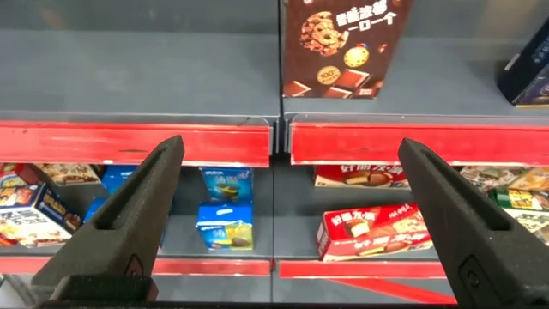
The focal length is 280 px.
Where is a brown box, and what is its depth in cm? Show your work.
Position in the image: (341, 34)
Edges: (285, 49), (395, 49)
Span in pixels = 395 − 285 = 110 px
True span ≈ 8.8 cm
Depth = focal length × true span / span in pixels = 280 × 8.8 / 110 = 22.4 cm
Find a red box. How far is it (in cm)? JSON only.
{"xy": [380, 230], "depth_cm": 50.2}
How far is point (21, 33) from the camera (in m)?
0.325
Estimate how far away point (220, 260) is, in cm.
57.4
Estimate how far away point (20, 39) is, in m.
0.318
